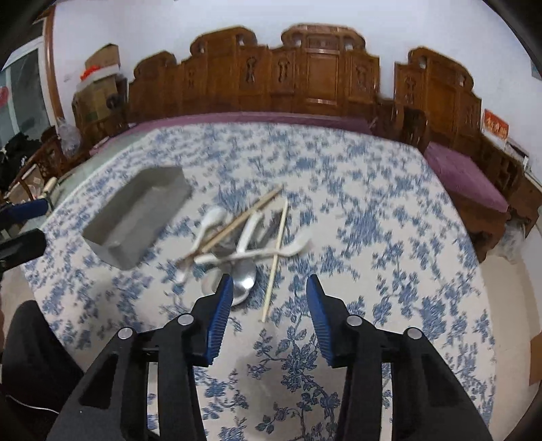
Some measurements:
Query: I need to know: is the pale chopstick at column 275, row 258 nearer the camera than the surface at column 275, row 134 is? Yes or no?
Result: yes
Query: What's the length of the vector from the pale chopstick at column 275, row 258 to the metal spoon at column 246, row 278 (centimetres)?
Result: 4.9 centimetres
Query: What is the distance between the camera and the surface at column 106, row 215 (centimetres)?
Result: 29.7 centimetres
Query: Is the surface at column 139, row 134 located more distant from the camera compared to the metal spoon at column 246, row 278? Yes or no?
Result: yes
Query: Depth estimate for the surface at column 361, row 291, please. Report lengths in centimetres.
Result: 22.8 centimetres
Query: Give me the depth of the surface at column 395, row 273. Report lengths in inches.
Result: 9.4 inches
